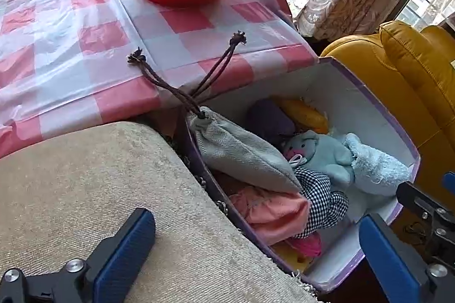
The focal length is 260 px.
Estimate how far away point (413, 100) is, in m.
0.568
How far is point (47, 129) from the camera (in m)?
0.161
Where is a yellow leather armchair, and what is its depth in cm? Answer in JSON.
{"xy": [405, 66], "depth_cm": 54.9}
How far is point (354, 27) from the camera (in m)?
1.299
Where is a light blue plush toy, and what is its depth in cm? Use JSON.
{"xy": [327, 156], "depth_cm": 35.3}
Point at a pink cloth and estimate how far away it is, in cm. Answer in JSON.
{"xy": [276, 217], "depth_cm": 23.4}
